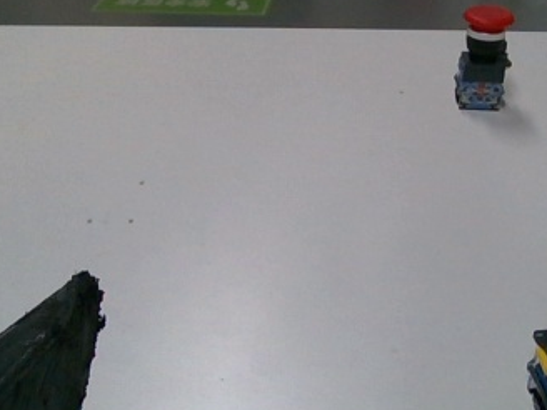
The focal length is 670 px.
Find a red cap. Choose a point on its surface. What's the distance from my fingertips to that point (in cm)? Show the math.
Where the fingertips would meet: pixel (365, 295), depth ≈ 10.0 cm
Red cap: pixel (484, 17), depth ≈ 48.9 cm
Ahead = object depth − fingertip depth = 48.9 − 10.0 = 38.9 cm
Right of the fingertips ≈ 11.8 cm
Down from the fingertips ≈ -11.8 cm
Distance = √(ahead² + right² + down²) = √(38.9² + 11.8² + (-11.8)²) = 42.3 cm
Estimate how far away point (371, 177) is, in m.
0.438
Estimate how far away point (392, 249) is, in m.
0.377
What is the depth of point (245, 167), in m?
0.451
